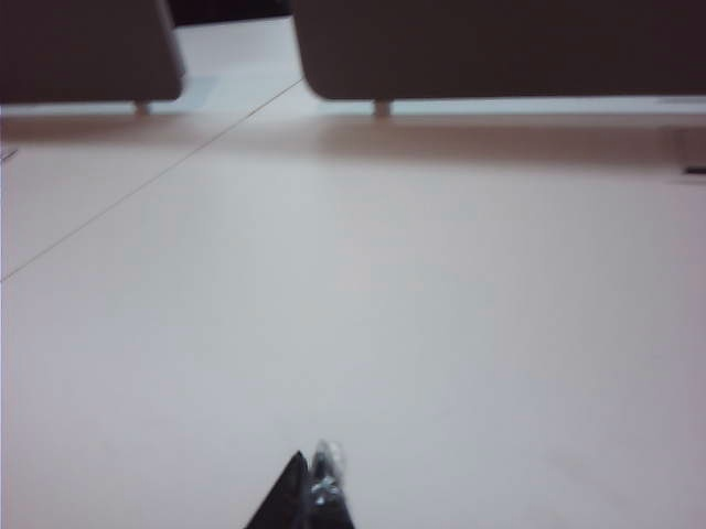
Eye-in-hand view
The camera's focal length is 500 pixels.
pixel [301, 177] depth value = 513 mm
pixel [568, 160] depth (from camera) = 463 mm
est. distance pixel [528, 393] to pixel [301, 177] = 331 mm
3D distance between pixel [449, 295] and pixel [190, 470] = 184 mm
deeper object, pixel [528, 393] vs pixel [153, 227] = pixel [153, 227]
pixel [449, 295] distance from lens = 332 mm
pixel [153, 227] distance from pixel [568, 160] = 389 mm
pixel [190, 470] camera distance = 251 mm
